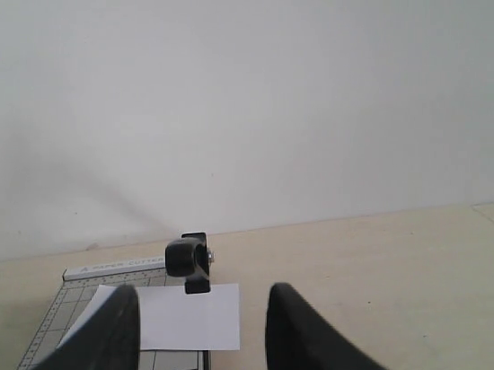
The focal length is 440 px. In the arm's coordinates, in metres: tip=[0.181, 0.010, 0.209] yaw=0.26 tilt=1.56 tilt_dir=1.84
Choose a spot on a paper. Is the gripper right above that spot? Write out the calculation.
Paper: pixel (184, 319)
Going straight down, the gripper lands: below the image
Offset right in the image ≈ -0.048 m
Offset up in the image ≈ 0.280 m
Image right, in the arm's axes = (cos(yaw), sin(yaw)) = (cos(0.26), sin(0.26)) = (0.966, 0.257)
Image up, in the arm's axes = (-sin(yaw), cos(yaw)) = (-0.257, 0.966)
Move = offset right × image right + offset up × image up = -0.048 × (0.966, 0.257) + 0.280 × (-0.257, 0.966) = (-0.118, 0.258) m
Target = tip + move = (0.181, 0.010) + (-0.118, 0.258) = (0.063, 0.268) m
Length of the move = √((-0.118)² + 0.258²) = 0.284 m
Lined up (within 0.02 m)? 0.284 ≥ 0.02, so no
